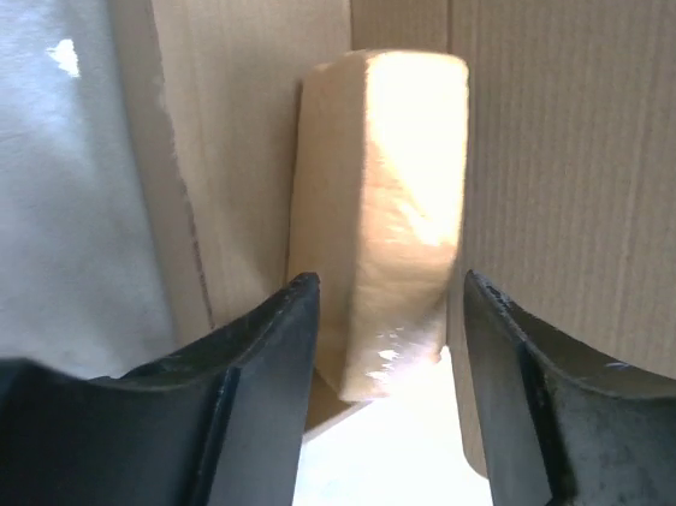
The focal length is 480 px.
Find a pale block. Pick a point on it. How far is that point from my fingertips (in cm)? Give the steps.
Where the fingertips would meet: at (390, 281), depth ≈ 14.9 cm
Pale block: at (385, 230), depth ≈ 13.8 cm
Ahead = object depth − fingertip depth = 13.8 − 14.9 = -1.1 cm
Right of the fingertips ≈ -0.1 cm
Down from the fingertips ≈ -1.6 cm
Distance = √(ahead² + right² + down²) = √((-1.1)² + (-0.1)² + (-1.6)²) = 1.9 cm
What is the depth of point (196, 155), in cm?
16.6
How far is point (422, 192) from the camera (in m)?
0.139
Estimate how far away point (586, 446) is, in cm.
5.7
